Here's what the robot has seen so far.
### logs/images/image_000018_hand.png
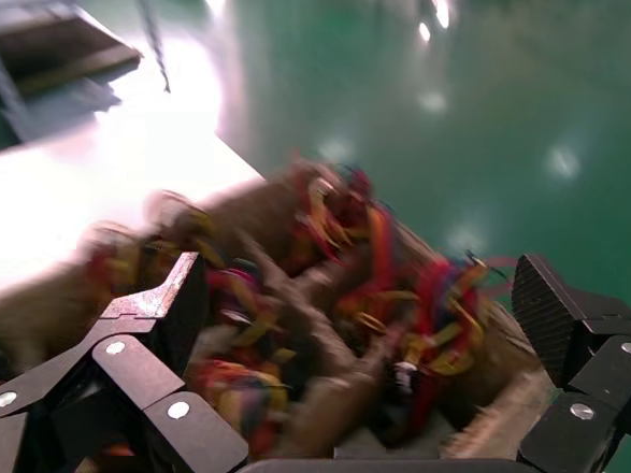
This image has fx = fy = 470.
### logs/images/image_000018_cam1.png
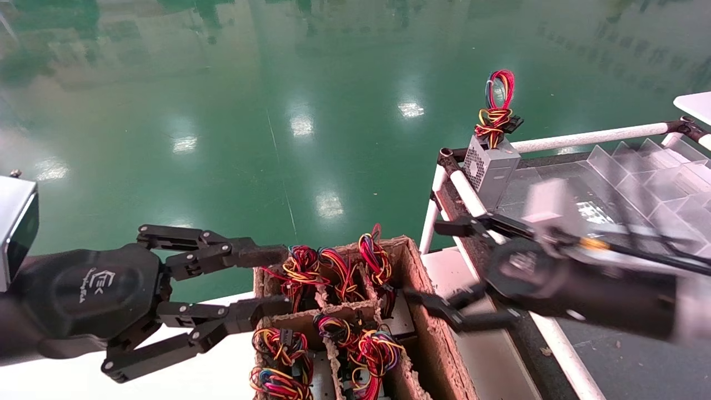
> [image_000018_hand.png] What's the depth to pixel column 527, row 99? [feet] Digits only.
6.8
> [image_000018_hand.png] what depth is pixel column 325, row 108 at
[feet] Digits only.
6.9
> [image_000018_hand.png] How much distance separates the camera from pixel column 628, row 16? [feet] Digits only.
8.7
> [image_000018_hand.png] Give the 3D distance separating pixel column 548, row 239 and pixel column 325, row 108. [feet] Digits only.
3.6
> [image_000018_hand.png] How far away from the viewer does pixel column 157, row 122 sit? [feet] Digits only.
3.1
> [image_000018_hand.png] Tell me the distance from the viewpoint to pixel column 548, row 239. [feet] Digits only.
4.9
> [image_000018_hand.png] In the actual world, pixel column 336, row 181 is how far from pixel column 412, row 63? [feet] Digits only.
7.1
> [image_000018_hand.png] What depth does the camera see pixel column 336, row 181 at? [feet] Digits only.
1.3
